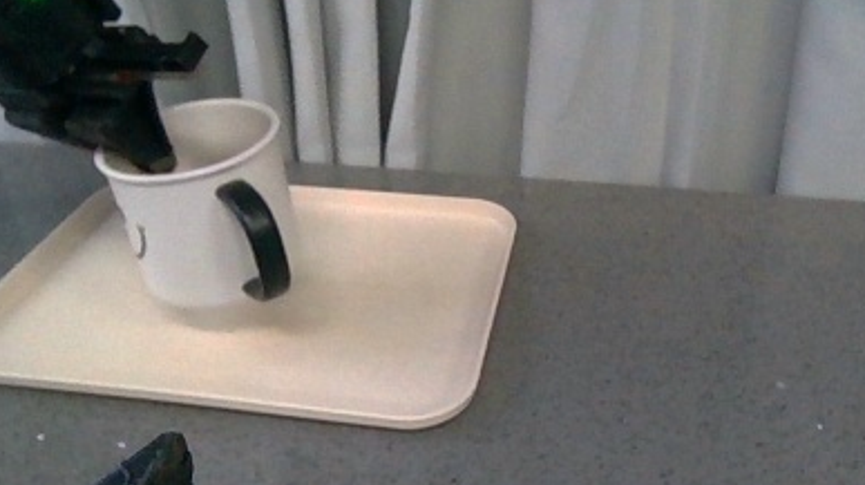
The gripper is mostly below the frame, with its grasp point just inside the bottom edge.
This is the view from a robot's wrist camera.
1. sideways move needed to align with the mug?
Just about 6.1 in to the left.
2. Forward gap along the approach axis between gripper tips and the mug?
13.3 in.
